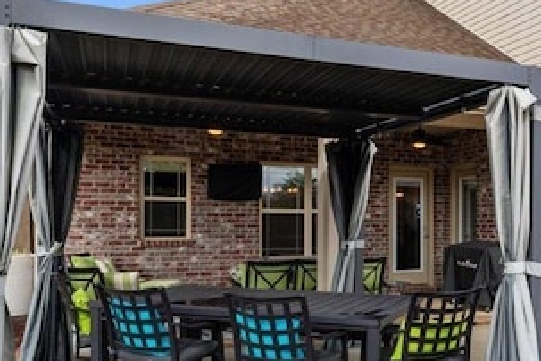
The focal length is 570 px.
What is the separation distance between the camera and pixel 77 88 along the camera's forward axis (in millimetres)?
5075

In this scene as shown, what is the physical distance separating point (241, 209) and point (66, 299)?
4.15 metres

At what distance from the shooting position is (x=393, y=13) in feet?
30.0

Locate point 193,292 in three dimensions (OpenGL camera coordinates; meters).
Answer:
(-0.68, -1.03, -5.47)

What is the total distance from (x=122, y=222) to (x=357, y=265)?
12.0ft

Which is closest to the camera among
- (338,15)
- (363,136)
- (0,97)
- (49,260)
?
(0,97)

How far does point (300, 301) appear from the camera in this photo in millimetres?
3533

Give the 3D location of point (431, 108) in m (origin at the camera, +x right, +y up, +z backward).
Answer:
(1.55, 0.70, -5.39)

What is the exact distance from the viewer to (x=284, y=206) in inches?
370

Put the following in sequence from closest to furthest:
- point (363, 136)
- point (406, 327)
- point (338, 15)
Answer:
point (406, 327) → point (363, 136) → point (338, 15)

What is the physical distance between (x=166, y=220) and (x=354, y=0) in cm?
455

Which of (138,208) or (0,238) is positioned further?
(138,208)

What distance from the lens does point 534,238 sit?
3529 millimetres

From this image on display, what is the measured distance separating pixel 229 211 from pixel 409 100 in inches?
178

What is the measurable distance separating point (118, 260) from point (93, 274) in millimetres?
2850

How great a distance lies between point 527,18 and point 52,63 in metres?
6.58

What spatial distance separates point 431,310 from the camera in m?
3.63

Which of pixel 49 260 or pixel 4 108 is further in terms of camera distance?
pixel 49 260

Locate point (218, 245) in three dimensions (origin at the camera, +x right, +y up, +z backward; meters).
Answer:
(-0.74, -1.00, -8.99)

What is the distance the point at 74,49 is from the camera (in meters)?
3.93

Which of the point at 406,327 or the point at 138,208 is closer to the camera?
the point at 406,327

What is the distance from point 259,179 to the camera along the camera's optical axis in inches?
357

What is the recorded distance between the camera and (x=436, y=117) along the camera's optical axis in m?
5.31
